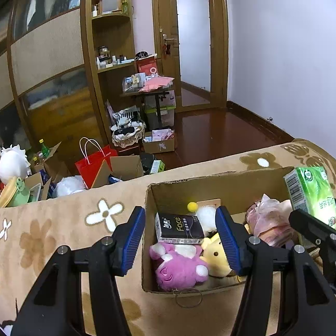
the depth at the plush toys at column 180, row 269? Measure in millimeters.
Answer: I'd say 135 millimeters.
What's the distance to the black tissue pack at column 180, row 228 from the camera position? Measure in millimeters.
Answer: 205 millimeters from the camera.
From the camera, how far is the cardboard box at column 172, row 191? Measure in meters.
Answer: The camera is 0.225 meters from the cardboard box at column 172, row 191.
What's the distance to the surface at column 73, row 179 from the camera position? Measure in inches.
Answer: I'd say 31.4 inches.
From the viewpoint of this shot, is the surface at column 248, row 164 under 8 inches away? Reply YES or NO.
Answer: NO
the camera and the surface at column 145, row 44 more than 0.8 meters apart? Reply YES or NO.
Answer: YES
